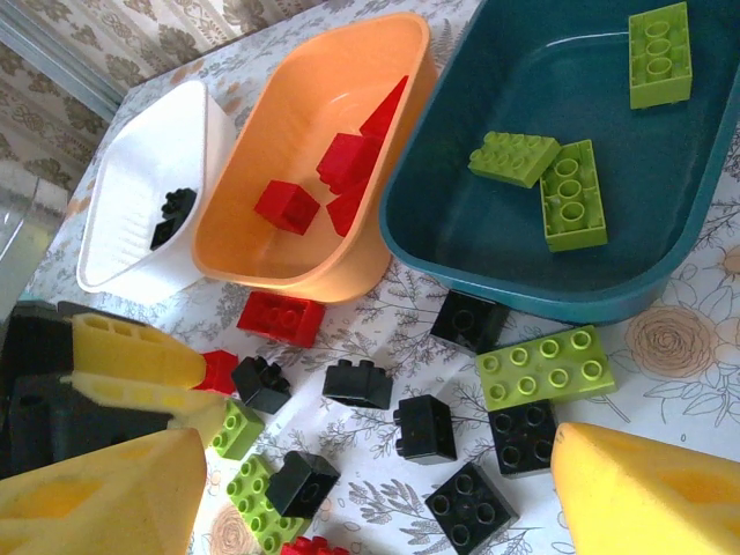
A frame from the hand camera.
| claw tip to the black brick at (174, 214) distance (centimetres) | 45 |
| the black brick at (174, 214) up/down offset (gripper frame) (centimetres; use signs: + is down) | 7 |
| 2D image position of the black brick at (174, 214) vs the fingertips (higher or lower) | higher |
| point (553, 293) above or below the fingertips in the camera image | above |
